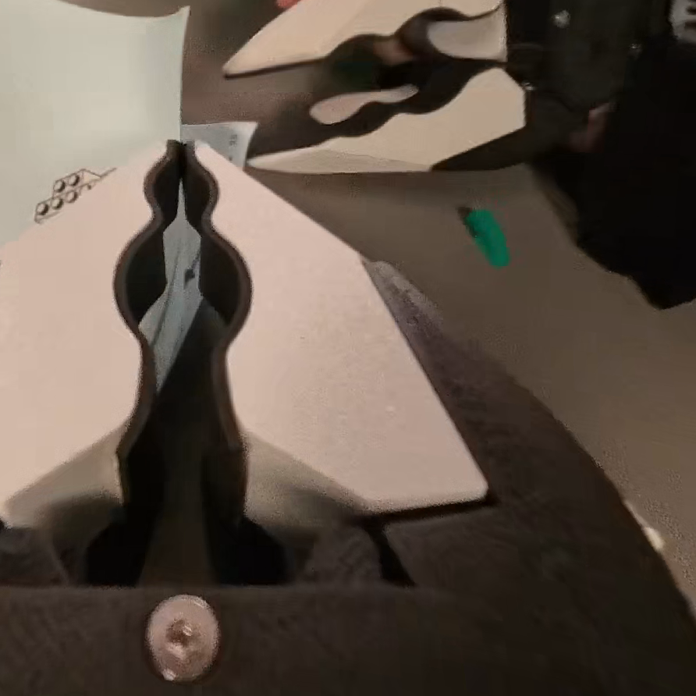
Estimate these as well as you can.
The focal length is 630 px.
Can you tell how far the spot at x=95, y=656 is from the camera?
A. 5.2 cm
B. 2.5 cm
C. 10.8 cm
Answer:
A. 5.2 cm
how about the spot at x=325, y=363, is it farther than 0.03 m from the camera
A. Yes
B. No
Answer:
A. Yes
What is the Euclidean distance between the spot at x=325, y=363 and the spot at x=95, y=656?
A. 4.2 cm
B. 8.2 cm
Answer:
A. 4.2 cm
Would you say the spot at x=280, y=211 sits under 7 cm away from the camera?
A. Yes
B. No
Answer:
B. No
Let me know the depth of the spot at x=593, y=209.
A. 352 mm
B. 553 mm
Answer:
A. 352 mm
